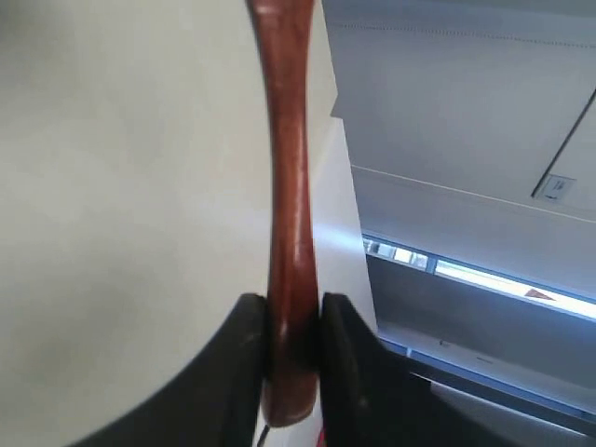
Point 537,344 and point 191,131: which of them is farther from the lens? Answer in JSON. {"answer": "point 537,344"}
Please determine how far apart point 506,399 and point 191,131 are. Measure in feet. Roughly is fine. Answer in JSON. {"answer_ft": 12}
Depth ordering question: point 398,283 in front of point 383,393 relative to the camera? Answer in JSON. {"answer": false}
